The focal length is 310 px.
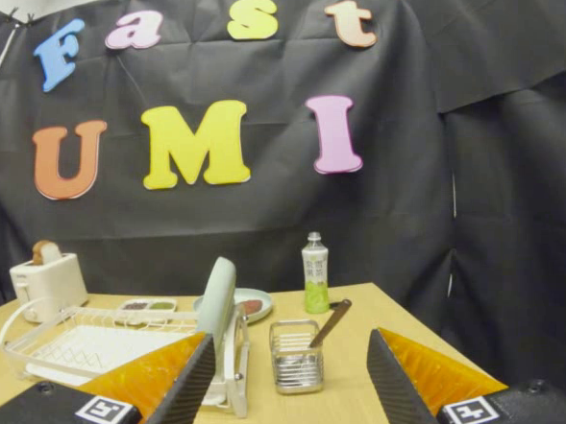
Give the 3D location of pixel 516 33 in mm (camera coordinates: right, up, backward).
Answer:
(660, 598, -531)

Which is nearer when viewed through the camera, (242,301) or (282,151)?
(242,301)

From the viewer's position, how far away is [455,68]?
2.834 feet

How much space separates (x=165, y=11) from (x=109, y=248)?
1.063 meters

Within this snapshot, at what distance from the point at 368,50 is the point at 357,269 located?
936mm

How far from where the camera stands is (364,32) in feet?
3.253

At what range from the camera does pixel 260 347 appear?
21.34 inches

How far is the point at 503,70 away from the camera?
64.5 centimetres

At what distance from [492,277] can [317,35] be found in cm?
115.4

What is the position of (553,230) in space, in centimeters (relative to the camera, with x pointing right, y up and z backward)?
(68.9, -5.4, -55.8)

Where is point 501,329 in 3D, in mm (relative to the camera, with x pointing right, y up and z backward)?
(675, -422, -716)

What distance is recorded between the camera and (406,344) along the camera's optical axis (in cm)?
11.9

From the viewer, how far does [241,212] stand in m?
0.972

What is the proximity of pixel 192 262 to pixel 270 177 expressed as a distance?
1.310ft

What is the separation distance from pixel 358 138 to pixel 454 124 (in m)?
0.368

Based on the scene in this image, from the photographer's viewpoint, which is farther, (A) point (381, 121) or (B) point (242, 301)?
(A) point (381, 121)

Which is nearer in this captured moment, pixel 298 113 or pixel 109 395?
pixel 109 395

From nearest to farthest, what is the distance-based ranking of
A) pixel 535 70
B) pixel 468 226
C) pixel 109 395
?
1. pixel 109 395
2. pixel 535 70
3. pixel 468 226

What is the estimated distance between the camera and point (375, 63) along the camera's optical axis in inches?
38.58

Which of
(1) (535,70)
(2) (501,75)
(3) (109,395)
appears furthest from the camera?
(2) (501,75)

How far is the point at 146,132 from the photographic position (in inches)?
36.60

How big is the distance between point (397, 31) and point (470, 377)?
1351 mm

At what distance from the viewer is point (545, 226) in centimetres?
58.8
